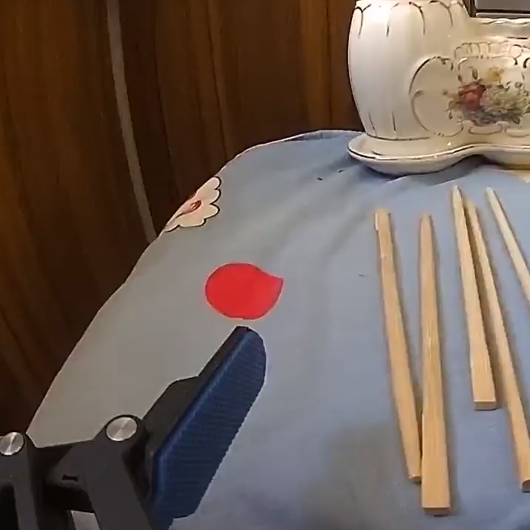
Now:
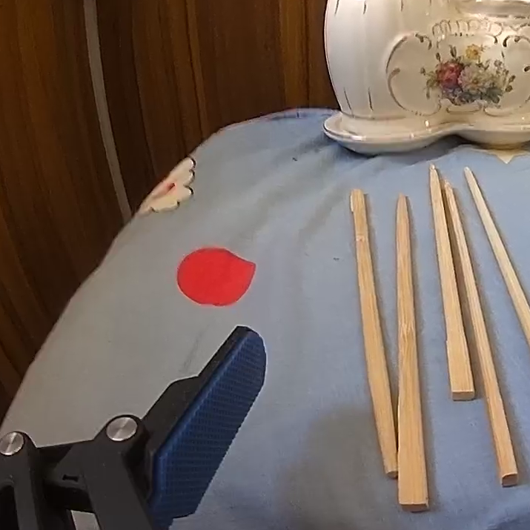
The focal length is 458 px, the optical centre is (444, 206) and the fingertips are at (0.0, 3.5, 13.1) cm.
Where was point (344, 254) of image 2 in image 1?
[369, 270]
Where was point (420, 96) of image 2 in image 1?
[443, 118]
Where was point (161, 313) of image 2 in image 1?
[189, 327]
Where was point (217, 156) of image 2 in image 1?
[242, 175]
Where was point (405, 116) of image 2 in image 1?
[428, 137]
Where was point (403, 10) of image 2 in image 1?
[425, 33]
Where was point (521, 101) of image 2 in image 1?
out of view
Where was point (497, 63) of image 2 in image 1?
[518, 84]
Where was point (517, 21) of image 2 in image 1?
out of view
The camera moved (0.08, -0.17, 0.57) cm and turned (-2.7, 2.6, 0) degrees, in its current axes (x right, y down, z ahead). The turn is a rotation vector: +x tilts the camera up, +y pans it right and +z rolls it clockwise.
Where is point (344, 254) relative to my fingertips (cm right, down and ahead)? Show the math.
Same point in image 1: (369, 270)
Lens distortion: small
With the camera's turn undone = (369, 270) rotated by (2.7, -2.6, 0) degrees = (348, 249)
Disparity in y = 249 - 254 = -5 px, too small to triangulate
Depth by eye ≈ 20.9 cm
Right of the camera = (x - centre x) × depth / focal length = (344 - 444) × 20.9 / 458 = -4.6 cm
Down from the camera = (y - centre y) × depth / focal length = (254 - 206) × 20.9 / 458 = 2.2 cm
From the fingertips = (right, down, depth) - fingertips = (-4.6, 2.2, 20.9) - (0.0, 3.5, 13.1) = (-4.6, -1.3, 7.8) cm
Would closing now pinch that exact spot? no
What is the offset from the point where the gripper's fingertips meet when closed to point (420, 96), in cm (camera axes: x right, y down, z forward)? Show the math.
Same point in image 1: (443, 118)
Lens distortion: small
With the camera's turn undone = (443, 118) rotated by (2.7, -2.6, 0) degrees = (422, 95)
Disparity in x = 422 - 420 = 2 px, too small to triangulate
Depth by eye ≈ 31.3 cm
Right of the camera ≈ -1.7 cm
Down from the camera ≈ -7.7 cm
From the fingertips = (right, down, depth) - fingertips = (-1.7, -7.7, 31.3) - (0.0, 3.5, 13.1) = (-1.7, -11.2, 18.2) cm
Would closing now pinch that exact spot? no
